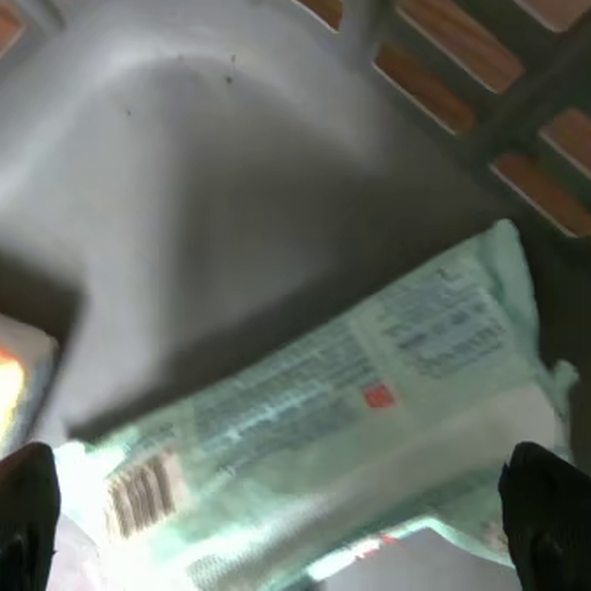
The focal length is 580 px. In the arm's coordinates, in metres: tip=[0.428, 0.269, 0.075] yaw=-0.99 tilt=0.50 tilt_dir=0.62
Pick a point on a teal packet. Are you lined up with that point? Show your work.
Teal packet: at (246, 482)
Where the gripper would land: (272, 444)
Gap right in the picture ≈ -0.005 m
Gap up in the picture ≈ -0.008 m
Picture right, in the arm's axes = (cos(yaw), sin(yaw)) = (cos(-0.99), sin(-0.99)) = (0.549, -0.836)
Picture up, in the arm's axes = (-sin(yaw), cos(yaw)) = (0.836, 0.549)
Move = gap right × picture right + gap up × picture up = -0.005 × (0.549, -0.836) + (-0.008) × (0.836, 0.549) = (-0.009, 0.000) m
New position = tip + move = (0.428, 0.269) + (-0.009, 0.000) = (0.419, 0.269) m
Distance to move = √((-0.009)² + 0.000²) = 0.009 m
Lined up (within 0.02 m)? 0.009 < 0.02, so yes
